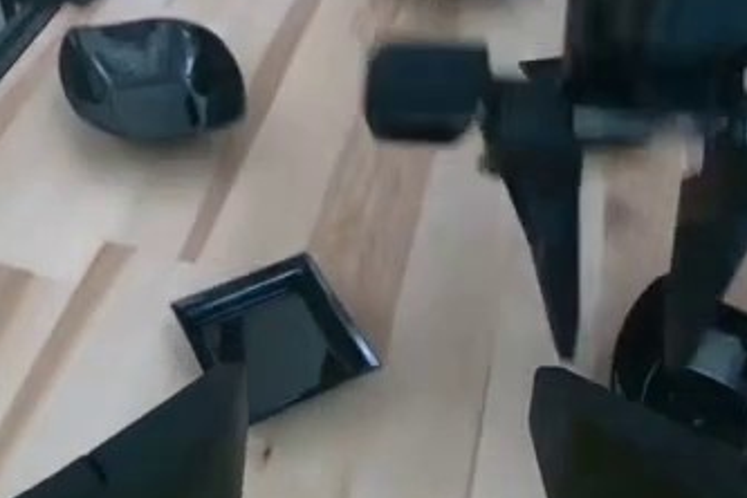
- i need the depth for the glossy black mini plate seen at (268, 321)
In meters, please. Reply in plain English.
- The glossy black mini plate seen at (268, 321) sits 0.296 m from the camera.
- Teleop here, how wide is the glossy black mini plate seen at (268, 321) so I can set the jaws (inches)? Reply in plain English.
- A grasp on the glossy black mini plate seen at (268, 321) requires a jaw opening of about 2.3 in.
